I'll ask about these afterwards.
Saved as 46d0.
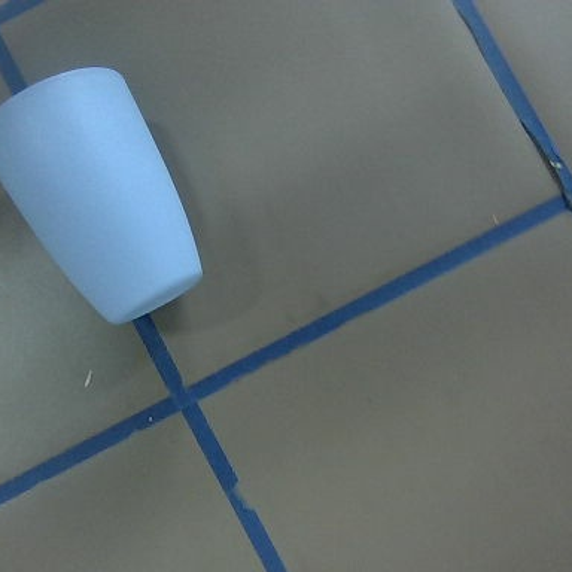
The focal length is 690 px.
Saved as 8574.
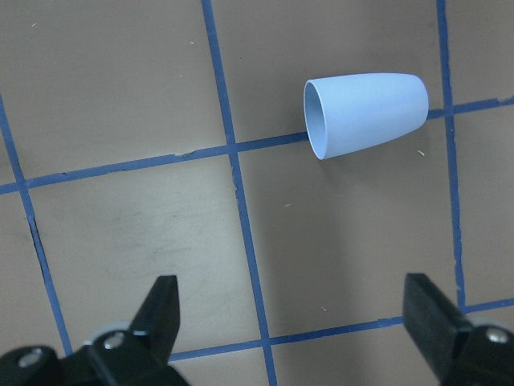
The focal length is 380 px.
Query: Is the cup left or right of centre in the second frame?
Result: Right.
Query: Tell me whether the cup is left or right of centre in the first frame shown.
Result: Left.
